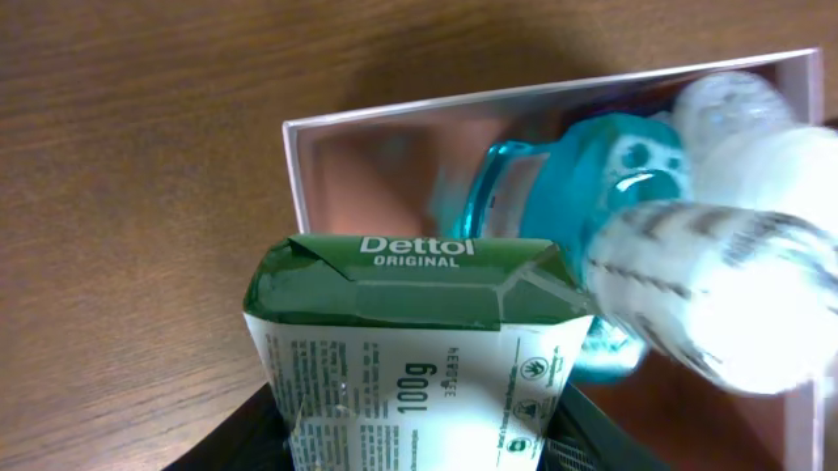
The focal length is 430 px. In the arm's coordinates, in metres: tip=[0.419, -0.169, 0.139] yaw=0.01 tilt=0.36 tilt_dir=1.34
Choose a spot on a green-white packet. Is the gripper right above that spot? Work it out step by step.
Green-white packet: pixel (417, 332)
Spot straight below the gripper: (416, 386)
Gap right in the picture ~ -0.003 m
Gap up in the picture ~ 0.024 m
Picture right, in the arm's axes = (cos(yaw), sin(yaw)) = (cos(0.01), sin(0.01)) = (1.000, 0.010)
Picture up, in the arm's axes = (-sin(yaw), cos(yaw)) = (-0.010, 1.000)
Move = gap right * picture right + gap up * picture up = -0.003 * (1.000, 0.010) + 0.024 * (-0.010, 1.000) = (-0.003, 0.024) m
New position = tip + move = (0.419, -0.169) + (-0.003, 0.024) = (0.416, -0.145) m
Distance to move = sqrt((-0.003)**2 + 0.024**2) = 0.024 m
Lined up (within 0.02 m)? 0.024 >= 0.02, so no
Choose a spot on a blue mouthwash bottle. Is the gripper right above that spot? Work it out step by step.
Blue mouthwash bottle: pixel (551, 189)
Spot straight below the gripper: (416, 386)
Gap right in the picture ~ 0.040 m
Gap up in the picture ~ 0.045 m
Picture right, in the arm's axes = (cos(yaw), sin(yaw)) = (cos(0.01), sin(0.01)) = (1.000, 0.010)
Picture up, in the arm's axes = (-sin(yaw), cos(yaw)) = (-0.010, 1.000)
Move = gap right * picture right + gap up * picture up = 0.040 * (1.000, 0.010) + 0.045 * (-0.010, 1.000) = (0.040, 0.045) m
New position = tip + move = (0.419, -0.169) + (0.040, 0.045) = (0.459, -0.124) m
Distance to move = sqrt(0.040**2 + 0.045**2) = 0.060 m
Lined up (within 0.02 m)? 0.060 >= 0.02, so no
